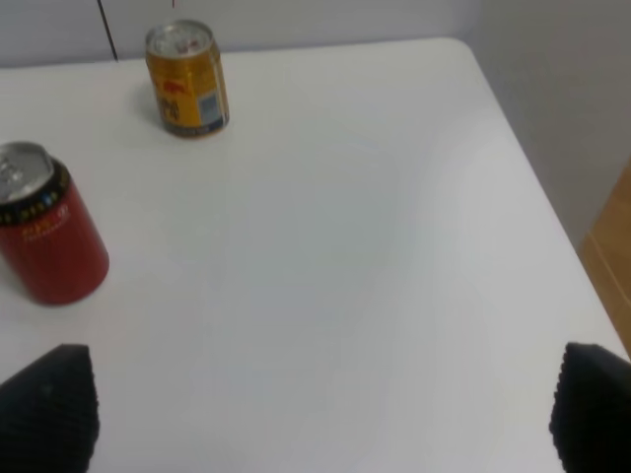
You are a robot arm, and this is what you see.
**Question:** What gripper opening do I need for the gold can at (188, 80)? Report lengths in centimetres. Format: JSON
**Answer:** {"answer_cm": 6.2}

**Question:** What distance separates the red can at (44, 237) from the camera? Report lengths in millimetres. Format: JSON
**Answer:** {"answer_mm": 391}

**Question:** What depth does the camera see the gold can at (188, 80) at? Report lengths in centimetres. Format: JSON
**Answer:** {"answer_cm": 51.7}

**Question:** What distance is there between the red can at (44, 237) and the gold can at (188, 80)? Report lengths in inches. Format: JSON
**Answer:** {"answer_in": 7.7}

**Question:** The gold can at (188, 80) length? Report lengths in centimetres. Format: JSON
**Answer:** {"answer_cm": 10.1}

